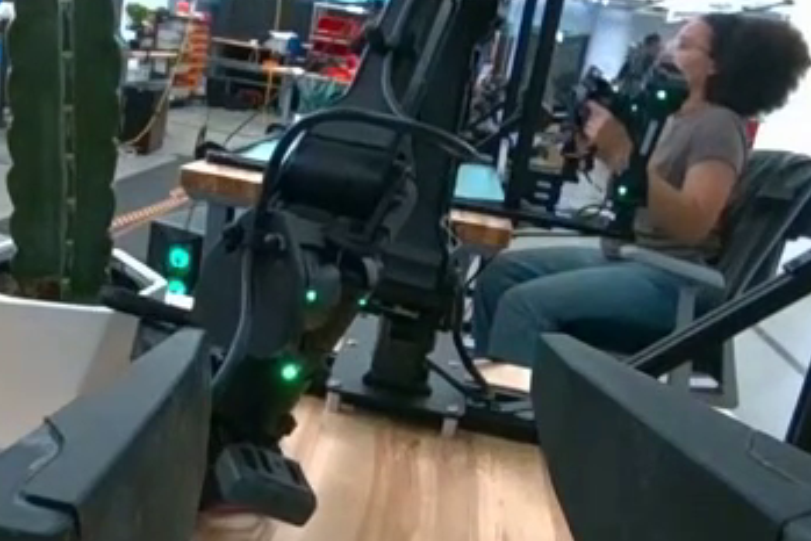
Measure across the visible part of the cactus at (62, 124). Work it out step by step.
Physical size ≈ 6.5 cm
Edges: (12, 124), (115, 124)
Size in pixels = 115 − 12 = 103 px
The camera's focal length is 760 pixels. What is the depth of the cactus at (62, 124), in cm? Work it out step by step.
Distance = focal length × physical size / size in pixels = 760 × 6.5 / 103 = 48.0 cm
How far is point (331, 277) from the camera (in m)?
0.398
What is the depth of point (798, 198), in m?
1.814
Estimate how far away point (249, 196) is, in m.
1.736
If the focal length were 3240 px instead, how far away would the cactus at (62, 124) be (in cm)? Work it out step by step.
Distance = focal length × physical size / size in pixels = 3240 × 6.5 / 103 = 204.5 cm
